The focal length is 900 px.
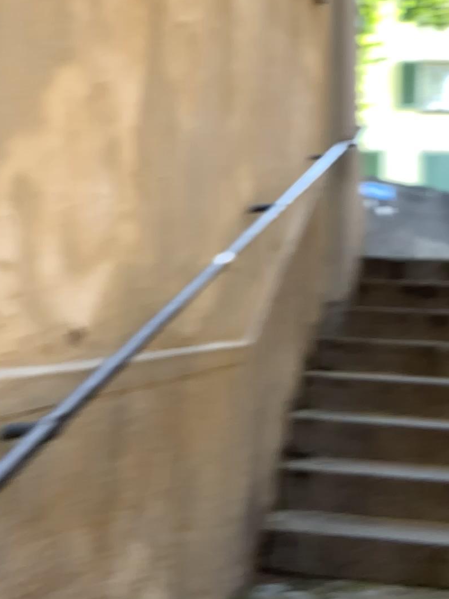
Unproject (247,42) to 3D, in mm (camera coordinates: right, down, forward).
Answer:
(79, -876, 3019)

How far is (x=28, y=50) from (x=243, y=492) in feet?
6.50

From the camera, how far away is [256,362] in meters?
3.21

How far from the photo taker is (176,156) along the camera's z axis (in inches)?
86.4

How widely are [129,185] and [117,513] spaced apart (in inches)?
25.7

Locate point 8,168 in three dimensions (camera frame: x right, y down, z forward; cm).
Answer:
(-32, -19, 134)

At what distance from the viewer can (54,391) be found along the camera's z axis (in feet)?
4.76

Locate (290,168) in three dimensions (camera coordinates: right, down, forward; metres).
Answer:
(0.29, -0.59, 4.03)

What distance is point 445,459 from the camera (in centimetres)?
362

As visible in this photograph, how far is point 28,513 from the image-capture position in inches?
56.2

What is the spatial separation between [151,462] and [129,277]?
428 millimetres

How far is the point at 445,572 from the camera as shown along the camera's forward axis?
122 inches

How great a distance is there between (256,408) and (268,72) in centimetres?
130

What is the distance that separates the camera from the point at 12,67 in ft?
4.36

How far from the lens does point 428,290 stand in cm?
486

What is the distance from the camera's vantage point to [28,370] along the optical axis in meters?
1.41
